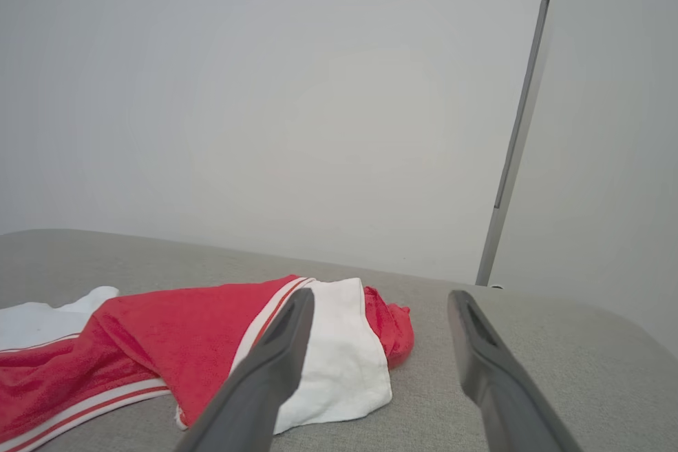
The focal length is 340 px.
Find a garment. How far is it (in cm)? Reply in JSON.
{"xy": [34, 380], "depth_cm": 22.3}
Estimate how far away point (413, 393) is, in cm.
29.8
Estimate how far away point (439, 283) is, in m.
0.515
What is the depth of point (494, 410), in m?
0.072
